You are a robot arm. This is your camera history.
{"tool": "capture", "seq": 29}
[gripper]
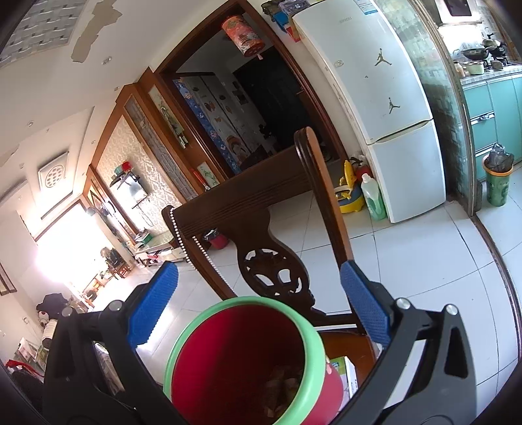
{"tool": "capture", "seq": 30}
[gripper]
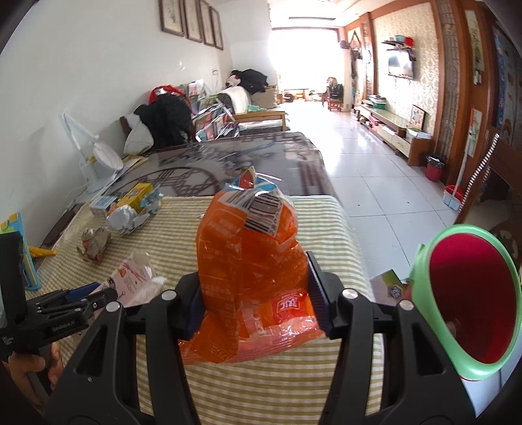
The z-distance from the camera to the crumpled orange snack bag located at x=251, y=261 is 9 cm.
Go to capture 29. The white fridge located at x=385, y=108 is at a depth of 80 cm.
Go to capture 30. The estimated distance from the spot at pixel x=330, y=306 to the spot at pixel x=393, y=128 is 297 cm.
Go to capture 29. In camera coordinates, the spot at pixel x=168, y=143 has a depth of 196 cm.
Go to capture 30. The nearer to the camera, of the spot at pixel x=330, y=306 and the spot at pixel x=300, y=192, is the spot at pixel x=330, y=306.
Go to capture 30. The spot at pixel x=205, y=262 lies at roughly 9 cm from the camera.
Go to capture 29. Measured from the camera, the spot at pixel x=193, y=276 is 215 cm away.
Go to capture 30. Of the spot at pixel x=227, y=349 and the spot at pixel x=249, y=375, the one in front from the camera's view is the spot at pixel x=227, y=349.
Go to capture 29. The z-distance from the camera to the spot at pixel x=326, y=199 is 31 cm.
